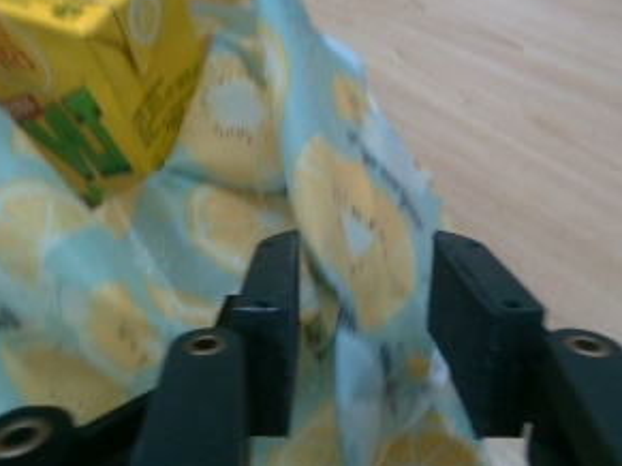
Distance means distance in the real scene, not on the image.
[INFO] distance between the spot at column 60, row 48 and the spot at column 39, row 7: 1.1 cm.
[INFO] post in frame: No.
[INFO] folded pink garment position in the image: Folded pink garment not visible.
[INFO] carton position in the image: column 67, row 56
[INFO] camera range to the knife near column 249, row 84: Not visible.
